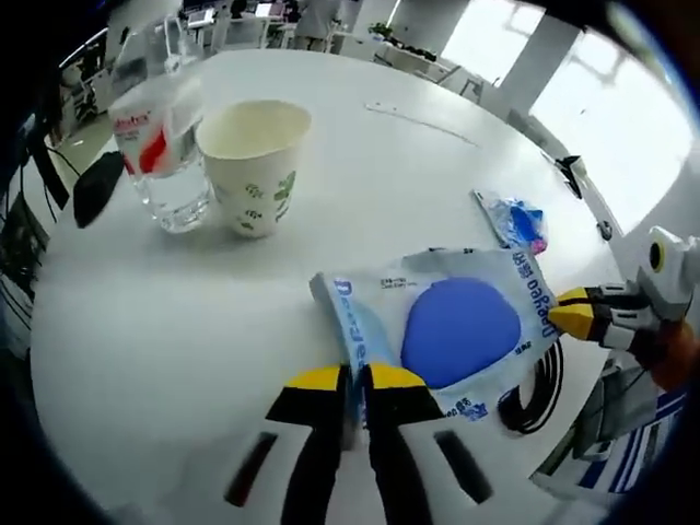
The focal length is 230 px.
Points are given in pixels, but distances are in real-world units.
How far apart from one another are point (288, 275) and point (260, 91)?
0.354 metres

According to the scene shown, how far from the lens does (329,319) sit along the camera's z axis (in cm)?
14.7

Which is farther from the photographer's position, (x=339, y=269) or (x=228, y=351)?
(x=339, y=269)

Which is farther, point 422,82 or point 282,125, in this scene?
point 422,82

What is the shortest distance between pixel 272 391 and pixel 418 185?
9.72 inches

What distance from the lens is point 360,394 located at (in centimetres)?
11.0

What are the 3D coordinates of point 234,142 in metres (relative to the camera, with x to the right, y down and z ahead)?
(-0.081, -0.080, 0.124)

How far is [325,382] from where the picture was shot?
0.089 metres

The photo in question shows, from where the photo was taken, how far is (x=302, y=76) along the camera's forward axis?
0.374 metres

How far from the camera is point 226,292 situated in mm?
135

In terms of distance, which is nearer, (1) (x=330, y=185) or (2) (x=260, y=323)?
(2) (x=260, y=323)

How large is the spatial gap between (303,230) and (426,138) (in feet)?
0.958

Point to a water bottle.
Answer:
(163,131)

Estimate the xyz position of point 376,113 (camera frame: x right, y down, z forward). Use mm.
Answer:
(36, -257, 337)

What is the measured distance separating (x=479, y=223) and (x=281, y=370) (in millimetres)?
262

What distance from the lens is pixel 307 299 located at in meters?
0.150

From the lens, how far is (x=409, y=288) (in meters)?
0.167

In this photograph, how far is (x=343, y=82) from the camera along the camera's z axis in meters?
0.401
